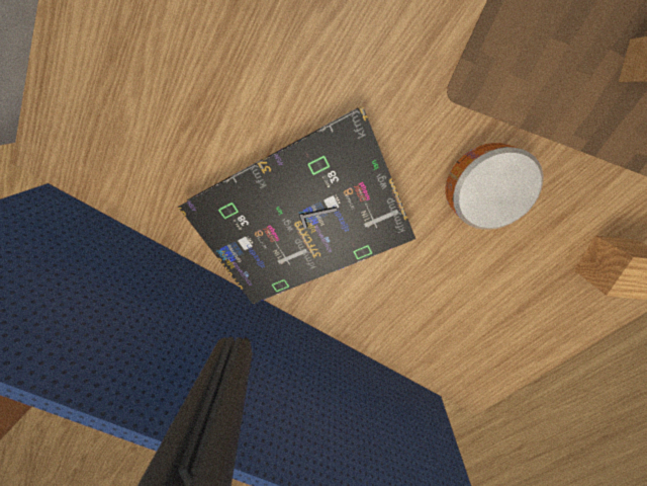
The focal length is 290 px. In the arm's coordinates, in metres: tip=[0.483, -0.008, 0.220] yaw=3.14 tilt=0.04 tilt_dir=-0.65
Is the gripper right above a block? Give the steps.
Block: at (616, 266)
Spot straight below the gripper: (300, 180)
Error right in the image ≈ 0.344 m
Error up in the image ≈ -0.084 m
Image right, in the arm's axes = (cos(yaw), sin(yaw)) = (cos(3.14), sin(3.14)) = (-1.000, 0.002)
Image up, in the arm's axes = (-sin(yaw), cos(yaw)) = (-0.002, -1.000)
Move = error right * image right + error up * image up = 0.344 * (-1.000, 0.002) + (-0.084) * (-0.002, -1.000) = (-0.344, 0.085) m
Target = tip + move = (0.483, -0.008) + (-0.344, 0.085) = (0.139, 0.077) m
Length of the move = sqrt((-0.344)^2 + 0.085^2) = 0.354 m
Lined up (within 0.02 m)? 0.354 >= 0.02, so no
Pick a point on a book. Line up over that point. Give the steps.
Book: at (291, 187)
Spot straight below the gripper: (300, 180)
Error right in the image ≈ -0.009 m
Error up in the image ≈ -0.008 m
Image right, in the arm's axes = (cos(yaw), sin(yaw)) = (cos(3.14), sin(3.14)) = (-1.000, 0.002)
Image up, in the arm's axes = (-sin(yaw), cos(yaw)) = (-0.002, -1.000)
Move = error right * image right + error up * image up = -0.009 * (-1.000, 0.002) + (-0.008) * (-0.002, -1.000) = (0.009, 0.008) m
Target = tip + move = (0.483, -0.008) + (0.009, 0.008) = (0.492, 0.000) m
Length of the move = sqrt(0.009^2 + 0.008^2) = 0.012 m
Lined up before the move (within 0.02 m)? 0.012 < 0.02, so yes
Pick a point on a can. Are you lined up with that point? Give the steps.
Can: at (493, 185)
Spot straight below the gripper: (300, 180)
Error right in the image ≈ 0.192 m
Error up in the image ≈ 0.001 m
Image right, in the arm's axes = (cos(yaw), sin(yaw)) = (cos(3.14), sin(3.14)) = (-1.000, 0.002)
Image up, in the arm's axes = (-sin(yaw), cos(yaw)) = (-0.002, -1.000)
Move = error right * image right + error up * image up = 0.192 * (-1.000, 0.002) + 0.001 * (-0.002, -1.000) = (-0.192, -0.001) m
Target = tip + move = (0.483, -0.008) + (-0.192, -0.001) = (0.291, -0.009) m
Length of the move = sqrt((-0.192)^2 + (-0.001)^2) = 0.192 m
Lined up (within 0.02 m)? 0.192 >= 0.02, so no
